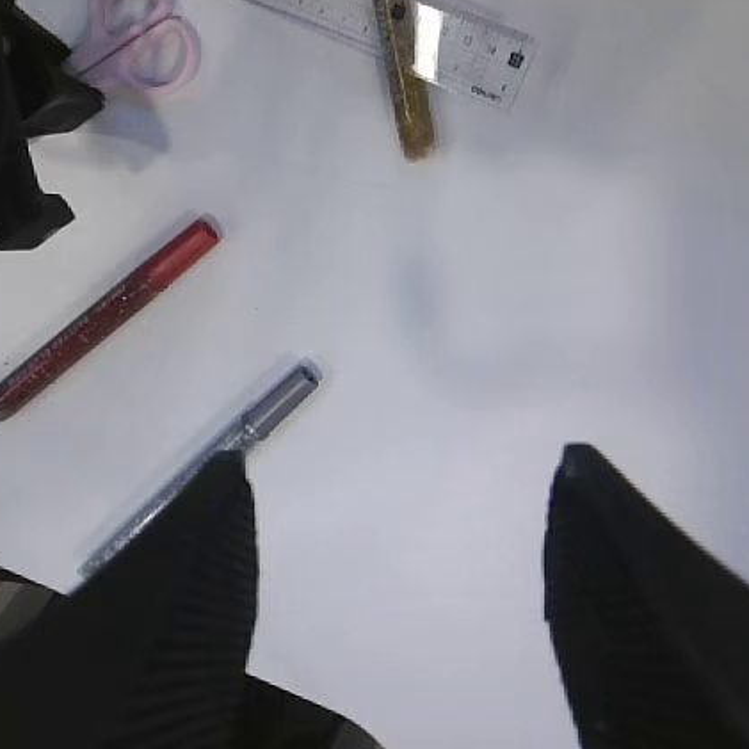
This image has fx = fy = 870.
Would nudging the pink-and-blue-handled scissors a little to the right in the camera's view make the gap between the pink-and-blue-handled scissors and the gripper smaller or larger? -> smaller
Counting pixel columns from the left edge, does the pink-and-blue-handled scissors come after the middle column? -> no
